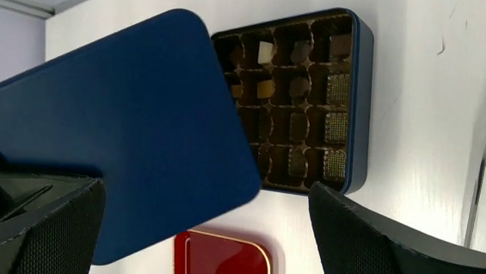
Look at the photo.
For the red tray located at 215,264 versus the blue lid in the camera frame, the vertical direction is down.
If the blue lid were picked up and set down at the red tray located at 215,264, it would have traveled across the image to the right.
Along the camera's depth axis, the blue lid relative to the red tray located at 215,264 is closer.
